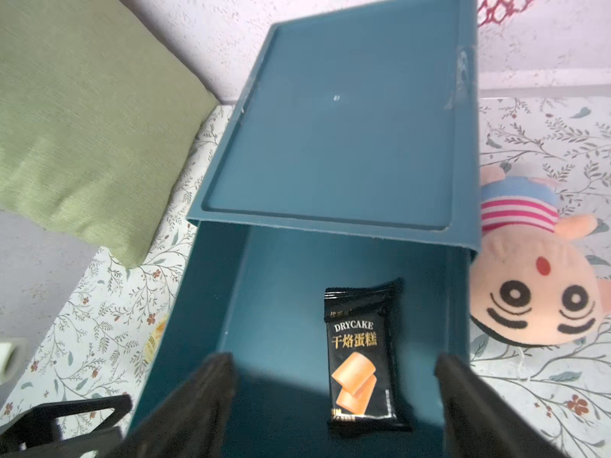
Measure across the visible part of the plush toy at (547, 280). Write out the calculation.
Physical span ≈ 15.1 cm
Edge pixels: (541, 346), (556, 194)
Apparent span = √((556 − 541)² + (346 − 194)²) = 153 px
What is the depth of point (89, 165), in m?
0.40
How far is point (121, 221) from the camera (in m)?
0.45
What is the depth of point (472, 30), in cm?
18.0
